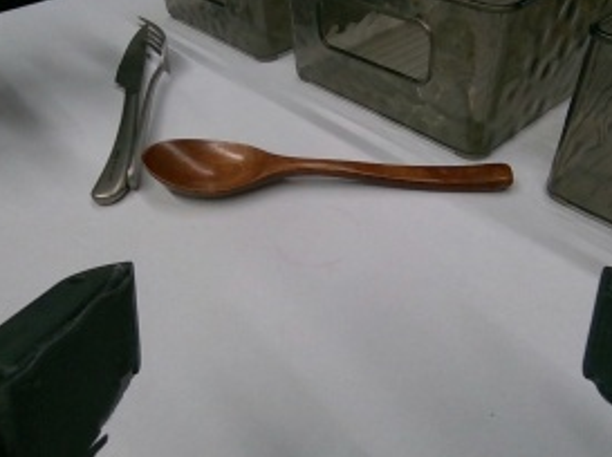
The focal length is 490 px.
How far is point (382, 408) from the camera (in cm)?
16.1
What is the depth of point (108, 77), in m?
0.36
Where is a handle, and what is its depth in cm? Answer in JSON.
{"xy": [480, 178], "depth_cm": 22.9}
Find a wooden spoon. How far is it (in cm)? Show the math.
Pixel: (207, 169)
Edges: (149, 168), (510, 168)
Span in pixels = 510 - 149 = 361 px
Physical span: about 17.6 cm
Depth = focal length * physical span / span in pixels = 490 * 17.6 / 361 = 23.9 cm
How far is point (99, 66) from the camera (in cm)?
37.1
